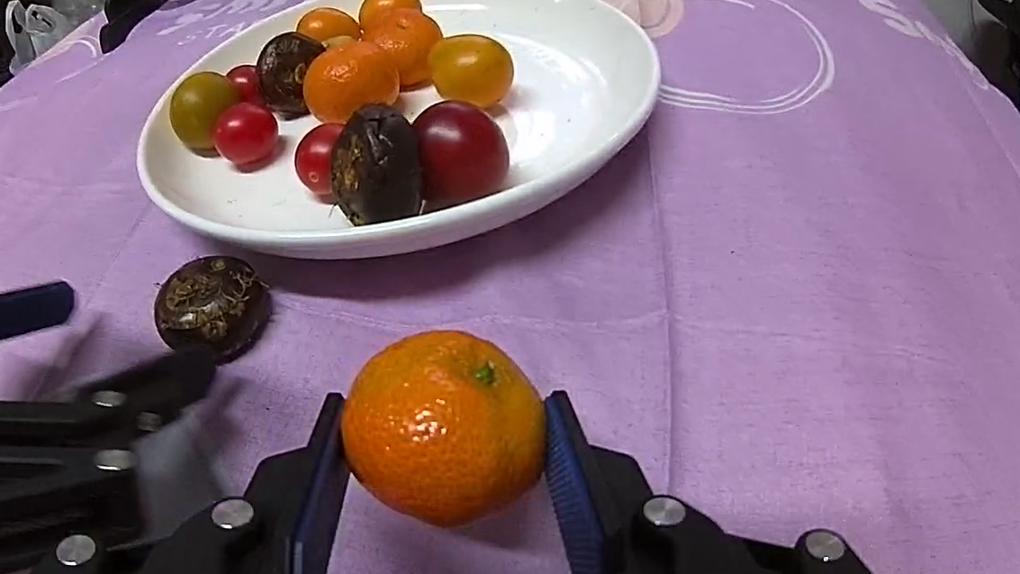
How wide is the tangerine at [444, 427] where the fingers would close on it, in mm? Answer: 39 mm
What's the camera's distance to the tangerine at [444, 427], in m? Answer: I'd estimate 0.098 m.
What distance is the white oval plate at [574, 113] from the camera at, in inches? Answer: That's 9.8 in.
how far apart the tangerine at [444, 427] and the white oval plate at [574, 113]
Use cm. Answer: Somewhere around 19.0 cm.
